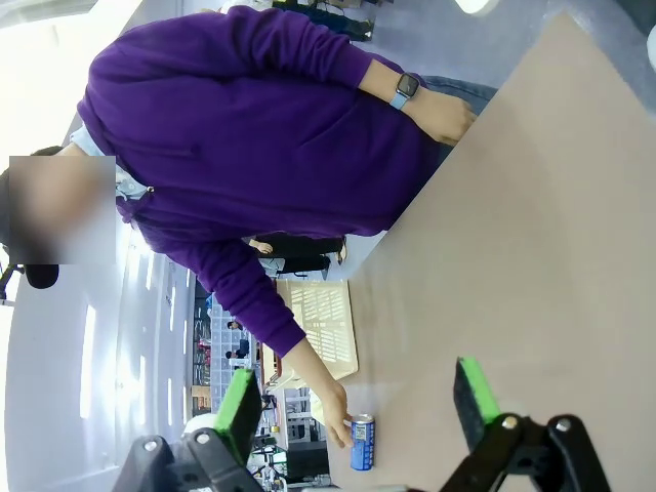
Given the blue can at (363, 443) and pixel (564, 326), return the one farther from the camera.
The blue can at (363, 443) is the more distant one.
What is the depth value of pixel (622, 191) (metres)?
0.250 m.
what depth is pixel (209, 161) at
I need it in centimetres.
I'd say 53.6 cm.
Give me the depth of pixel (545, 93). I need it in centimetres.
Around 33.3 cm.
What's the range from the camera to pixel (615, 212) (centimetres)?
Pixel (615, 212) sits about 26.0 cm away.
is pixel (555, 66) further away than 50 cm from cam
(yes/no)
No.
